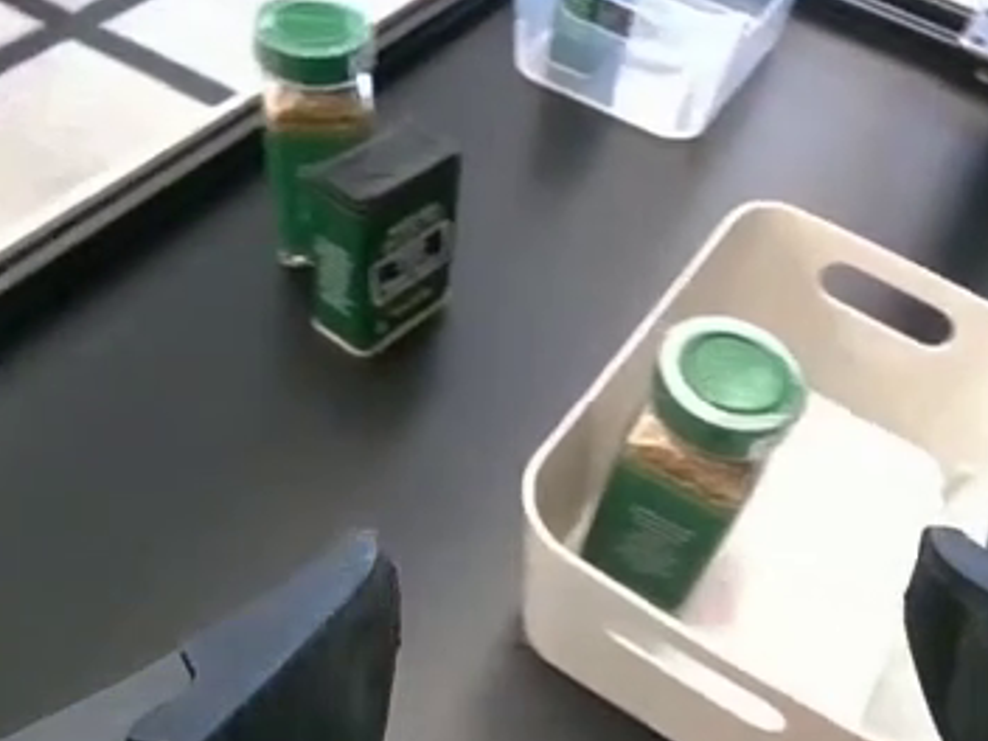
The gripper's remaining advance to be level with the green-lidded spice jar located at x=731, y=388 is 0.149 meters.
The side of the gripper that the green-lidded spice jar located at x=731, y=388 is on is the right.
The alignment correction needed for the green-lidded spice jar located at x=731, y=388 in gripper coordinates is 0.036 meters right and 0.024 meters down.
